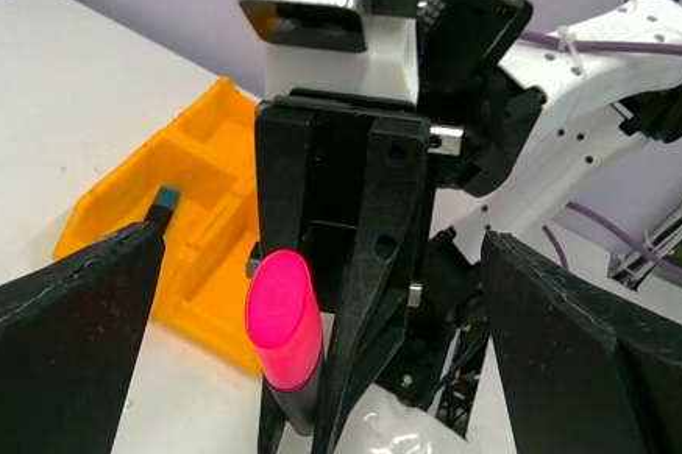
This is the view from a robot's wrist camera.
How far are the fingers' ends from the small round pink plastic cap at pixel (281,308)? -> I'd put it at 1.8 cm.
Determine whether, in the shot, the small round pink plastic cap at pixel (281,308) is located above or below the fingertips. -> In the shot, the small round pink plastic cap at pixel (281,308) is below the fingertips.
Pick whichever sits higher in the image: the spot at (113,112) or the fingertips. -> The spot at (113,112) is higher in the image.
